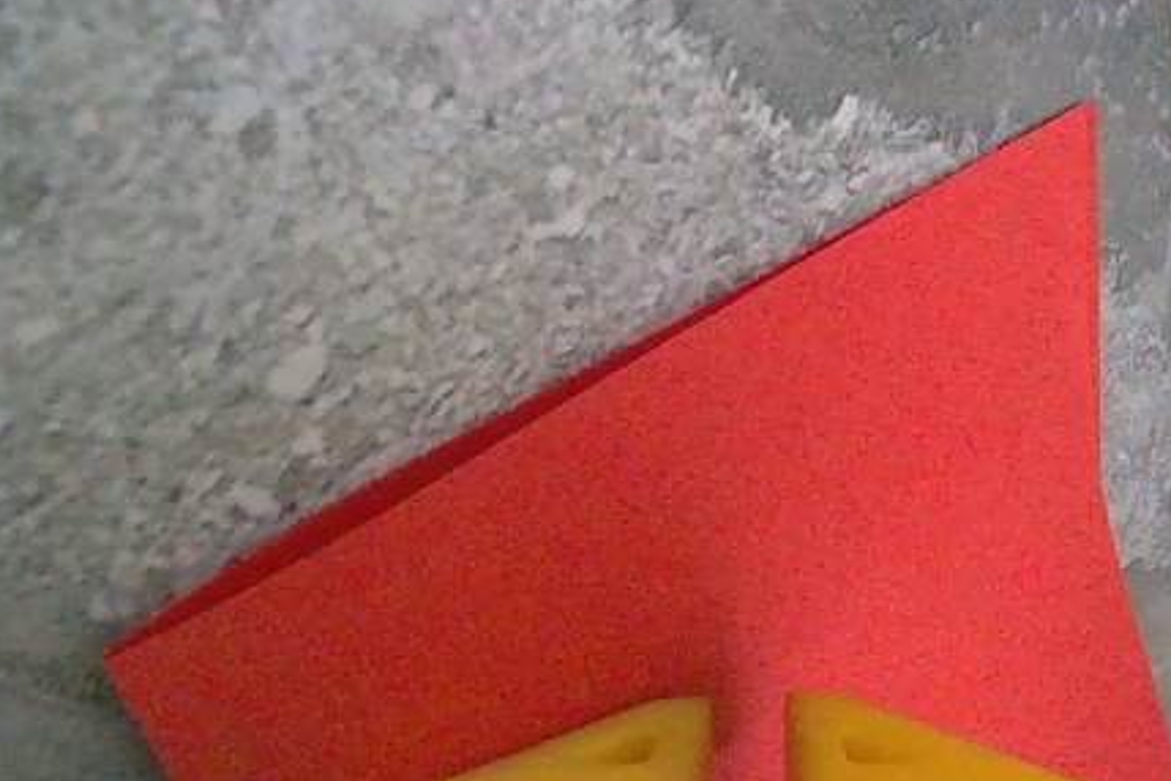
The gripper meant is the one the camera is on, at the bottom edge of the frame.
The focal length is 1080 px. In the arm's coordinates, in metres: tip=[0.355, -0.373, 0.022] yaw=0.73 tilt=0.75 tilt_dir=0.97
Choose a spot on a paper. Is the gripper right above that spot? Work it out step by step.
Paper: at (771, 487)
Going straight down, the gripper lands at: (725, 741)
Error right in the image: about 0.005 m
Error up in the image: about 0.024 m
Image right, in the arm's axes = (cos(yaw), sin(yaw)) = (cos(0.73), sin(0.73)) = (0.745, 0.667)
Image up, in the arm's axes = (-sin(yaw), cos(yaw)) = (-0.667, 0.745)
Move = error right * image right + error up * image up = 0.005 * (0.745, 0.667) + 0.024 * (-0.667, 0.745) = (-0.012, 0.021) m
Target = tip + move = (0.355, -0.373) + (-0.012, 0.021) = (0.343, -0.352) m
Distance to move = sqrt((-0.012)^2 + 0.021^2) = 0.024 m
Lined up (within 0.02 m)? 0.024 >= 0.02, so no
